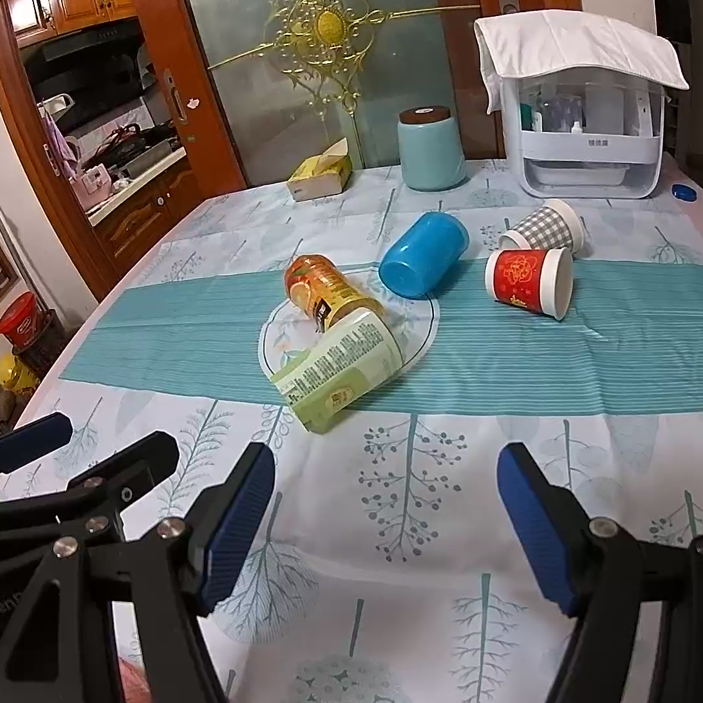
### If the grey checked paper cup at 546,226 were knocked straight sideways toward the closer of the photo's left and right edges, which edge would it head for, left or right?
Right

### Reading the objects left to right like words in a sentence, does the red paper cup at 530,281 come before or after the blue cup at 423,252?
After

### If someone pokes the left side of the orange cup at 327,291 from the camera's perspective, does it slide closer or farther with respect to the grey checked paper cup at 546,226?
Closer

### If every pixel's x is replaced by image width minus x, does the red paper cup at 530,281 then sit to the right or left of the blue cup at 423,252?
Left

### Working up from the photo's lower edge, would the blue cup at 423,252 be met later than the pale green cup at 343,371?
Yes

